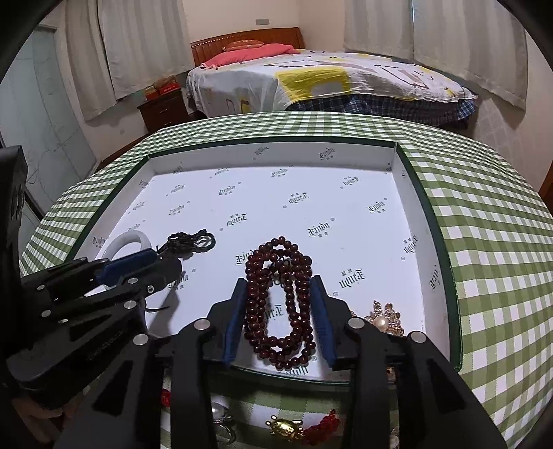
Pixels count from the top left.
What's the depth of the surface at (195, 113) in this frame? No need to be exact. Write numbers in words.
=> One hundred ninety centimetres.
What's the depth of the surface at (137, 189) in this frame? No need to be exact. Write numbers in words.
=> Twenty-four centimetres.
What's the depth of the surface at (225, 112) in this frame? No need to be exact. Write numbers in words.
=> Eighty-five centimetres.
